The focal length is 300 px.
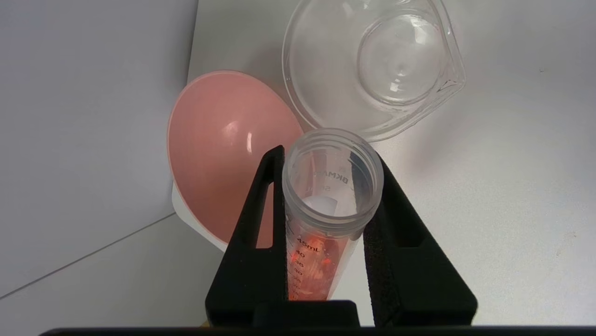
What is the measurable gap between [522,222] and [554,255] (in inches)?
1.19

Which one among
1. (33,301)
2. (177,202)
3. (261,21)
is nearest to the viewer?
(261,21)

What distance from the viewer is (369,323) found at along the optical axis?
0.31 m

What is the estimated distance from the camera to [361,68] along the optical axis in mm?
242

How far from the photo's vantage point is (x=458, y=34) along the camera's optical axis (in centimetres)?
20.6

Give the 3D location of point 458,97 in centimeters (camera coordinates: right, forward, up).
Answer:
(11.9, 21.7, 5.0)

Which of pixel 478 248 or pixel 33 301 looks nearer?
pixel 478 248

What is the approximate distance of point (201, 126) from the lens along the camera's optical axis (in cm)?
28.0

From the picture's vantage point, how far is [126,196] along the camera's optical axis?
0.35 metres

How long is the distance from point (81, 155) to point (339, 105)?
0.24m

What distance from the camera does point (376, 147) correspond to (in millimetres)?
258

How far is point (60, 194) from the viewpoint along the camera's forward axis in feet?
0.91

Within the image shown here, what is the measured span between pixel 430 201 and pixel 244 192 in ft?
0.57

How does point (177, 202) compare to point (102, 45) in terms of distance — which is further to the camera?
point (177, 202)

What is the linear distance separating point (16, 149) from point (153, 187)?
0.515 feet

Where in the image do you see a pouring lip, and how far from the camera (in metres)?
[373, 70], 0.238 metres

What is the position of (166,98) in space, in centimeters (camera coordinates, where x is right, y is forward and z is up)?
(-14.1, 32.9, 7.4)

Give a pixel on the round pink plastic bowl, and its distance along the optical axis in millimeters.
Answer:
(219,153), 302 millimeters

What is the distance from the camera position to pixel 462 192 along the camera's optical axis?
9.22 inches
